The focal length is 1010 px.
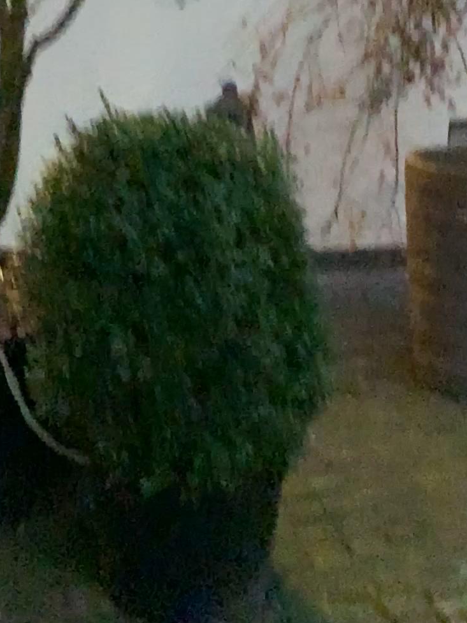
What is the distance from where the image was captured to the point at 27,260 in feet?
6.55

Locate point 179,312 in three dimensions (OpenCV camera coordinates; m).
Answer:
(-0.10, 0.00, 1.84)

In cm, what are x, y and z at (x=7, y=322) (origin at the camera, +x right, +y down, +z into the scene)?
(-50, 2, 233)

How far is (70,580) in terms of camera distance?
86.3 inches

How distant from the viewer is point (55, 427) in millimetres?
2125

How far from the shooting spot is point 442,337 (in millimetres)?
3167

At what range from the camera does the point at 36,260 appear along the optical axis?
195cm

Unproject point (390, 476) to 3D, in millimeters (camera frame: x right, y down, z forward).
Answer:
(404, 421, 2638)

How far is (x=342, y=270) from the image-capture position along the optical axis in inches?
165

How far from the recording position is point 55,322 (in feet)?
6.37

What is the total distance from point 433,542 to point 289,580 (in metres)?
0.40

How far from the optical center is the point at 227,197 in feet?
6.06

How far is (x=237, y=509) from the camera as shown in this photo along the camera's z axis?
2.11 meters
